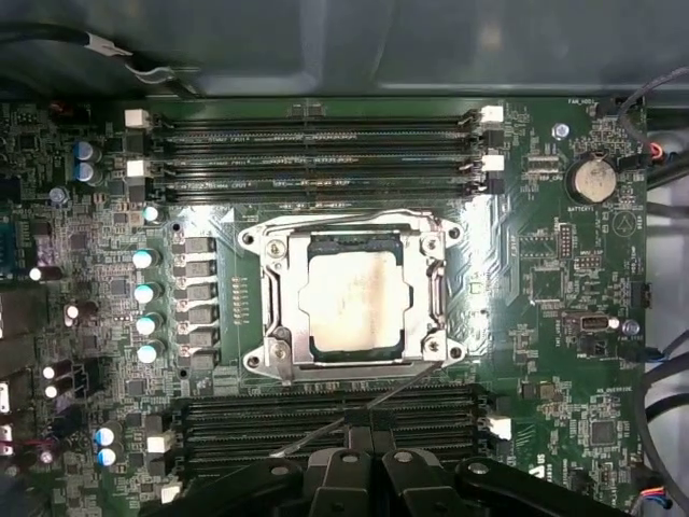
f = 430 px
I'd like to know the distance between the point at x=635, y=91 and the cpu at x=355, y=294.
Somewhere around 6.4 inches.
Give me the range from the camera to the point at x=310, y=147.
The camera is 7.6 inches from the point at x=310, y=147.
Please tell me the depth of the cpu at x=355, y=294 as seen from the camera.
Approximately 7.5 inches.
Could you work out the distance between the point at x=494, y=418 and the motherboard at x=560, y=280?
Around 2.9 inches.
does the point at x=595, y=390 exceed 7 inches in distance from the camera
Yes
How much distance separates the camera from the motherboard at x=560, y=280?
Somewhere near 8.1 inches.
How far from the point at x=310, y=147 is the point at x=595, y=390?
It comes to 7.2 inches.
